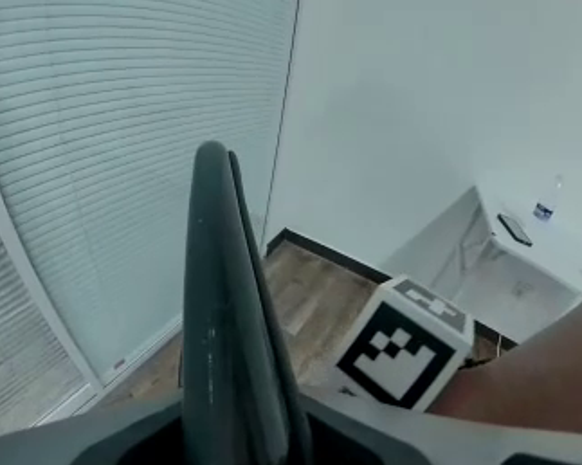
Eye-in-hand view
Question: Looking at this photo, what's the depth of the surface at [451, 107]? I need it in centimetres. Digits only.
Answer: 114.0

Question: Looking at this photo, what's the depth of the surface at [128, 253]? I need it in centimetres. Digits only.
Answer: 72.3

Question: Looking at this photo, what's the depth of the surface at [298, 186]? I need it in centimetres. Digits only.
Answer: 164.3

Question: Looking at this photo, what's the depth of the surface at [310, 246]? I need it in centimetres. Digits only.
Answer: 180.8

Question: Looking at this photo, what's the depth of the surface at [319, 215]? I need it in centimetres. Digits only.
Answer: 167.5

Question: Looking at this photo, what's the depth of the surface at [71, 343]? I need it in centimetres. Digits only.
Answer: 57.8

